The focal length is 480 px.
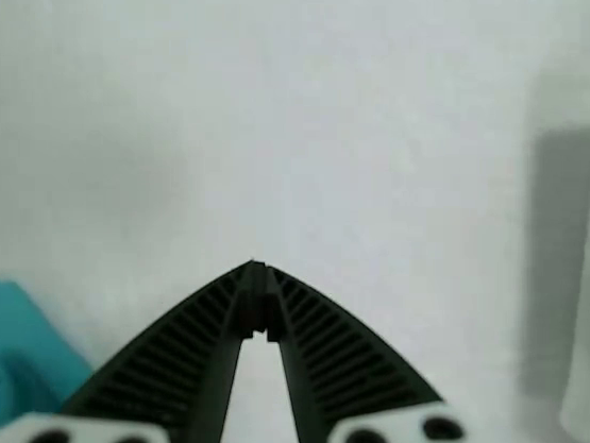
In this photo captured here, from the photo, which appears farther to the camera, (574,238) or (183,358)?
(574,238)

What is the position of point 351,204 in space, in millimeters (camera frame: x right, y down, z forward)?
(20, -6, 171)

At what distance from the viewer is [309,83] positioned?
162mm

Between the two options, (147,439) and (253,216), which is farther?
(253,216)

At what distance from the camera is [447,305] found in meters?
0.18

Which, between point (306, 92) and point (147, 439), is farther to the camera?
point (306, 92)

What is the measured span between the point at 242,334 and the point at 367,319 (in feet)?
0.24

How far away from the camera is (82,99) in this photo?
0.17 m

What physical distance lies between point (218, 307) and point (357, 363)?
0.04 m

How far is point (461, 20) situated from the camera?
0.509ft

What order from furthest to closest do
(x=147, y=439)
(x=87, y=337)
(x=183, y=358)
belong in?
(x=87, y=337) > (x=183, y=358) > (x=147, y=439)

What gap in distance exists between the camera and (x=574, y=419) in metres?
0.19

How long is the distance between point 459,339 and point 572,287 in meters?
0.04

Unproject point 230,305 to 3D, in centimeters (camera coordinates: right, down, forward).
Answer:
(-1.5, 2.0, 11.3)

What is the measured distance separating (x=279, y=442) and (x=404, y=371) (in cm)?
12.2

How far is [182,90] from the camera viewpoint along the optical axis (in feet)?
0.54

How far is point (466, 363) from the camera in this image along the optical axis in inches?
7.20

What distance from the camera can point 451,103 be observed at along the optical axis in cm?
16.1

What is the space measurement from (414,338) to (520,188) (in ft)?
0.22

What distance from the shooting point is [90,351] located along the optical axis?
0.19 m

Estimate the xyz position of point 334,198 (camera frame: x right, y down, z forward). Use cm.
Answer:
(1.4, -0.8, 17.0)

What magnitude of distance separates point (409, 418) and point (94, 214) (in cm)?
13.8

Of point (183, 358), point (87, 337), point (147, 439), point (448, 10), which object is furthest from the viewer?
point (87, 337)
